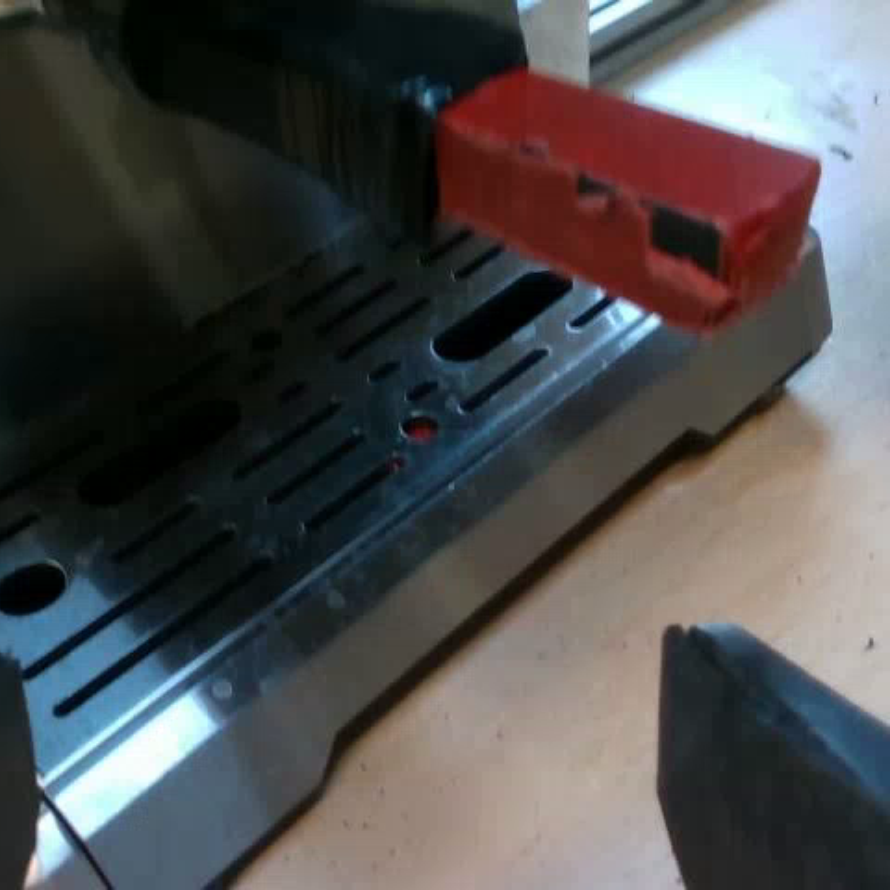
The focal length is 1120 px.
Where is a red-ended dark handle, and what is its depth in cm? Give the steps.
Pixel: (622, 177)
Edge pixels: (435, 145), (798, 258)
Apparent span = √((798 - 435)² + (258 - 145)²) = 380 px
True span ≈ 4.9 cm
Distance from the camera = focal length · true span / apparent span = 1120 · 4.9 / 380 = 14.4 cm
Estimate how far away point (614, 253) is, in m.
0.138
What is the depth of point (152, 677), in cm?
26.7
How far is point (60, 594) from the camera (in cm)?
29.4
